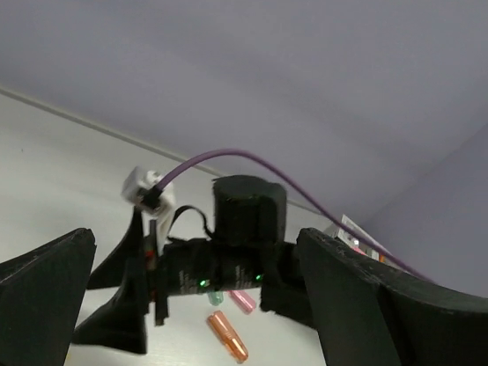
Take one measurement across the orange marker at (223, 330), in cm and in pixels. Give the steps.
Physical size ≈ 8.3 cm
Edge pixels: (213, 314), (244, 360)
Apparent size = sqrt((244 - 213)^2 + (360 - 314)^2) = 55 px
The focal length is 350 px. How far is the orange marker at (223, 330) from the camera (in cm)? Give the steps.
Distance from the camera = focal length * physical size / apparent size = 350 * 8.3 / 55 = 52.8 cm
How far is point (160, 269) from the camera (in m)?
0.320
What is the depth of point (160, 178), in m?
0.337
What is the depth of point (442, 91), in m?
0.809
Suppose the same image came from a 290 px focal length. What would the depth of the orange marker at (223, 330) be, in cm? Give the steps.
Distance from the camera = focal length * physical size / apparent size = 290 * 8.3 / 55 = 43.8 cm
